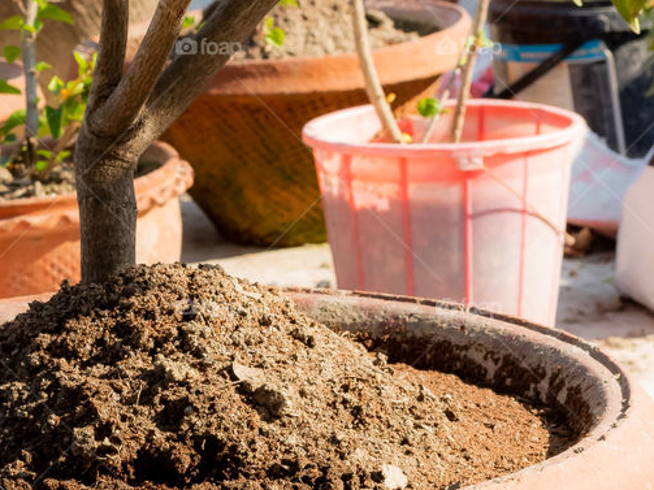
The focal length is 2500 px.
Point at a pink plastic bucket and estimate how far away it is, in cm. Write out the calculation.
Position in the image: (449, 206)
Edges: (323, 191), (562, 219)
Apparent span = sqrt((562 - 323)^2 + (219 - 191)^2) = 241 px
Physical span: about 22.5 cm
Distance = focal length * physical span / apparent span = 2500 * 22.5 / 241 = 233.4 cm
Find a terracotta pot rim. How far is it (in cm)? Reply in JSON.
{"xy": [17, 207], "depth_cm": 231.5}
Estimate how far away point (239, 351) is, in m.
1.662
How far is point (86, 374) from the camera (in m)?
1.658
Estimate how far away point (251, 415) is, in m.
1.623
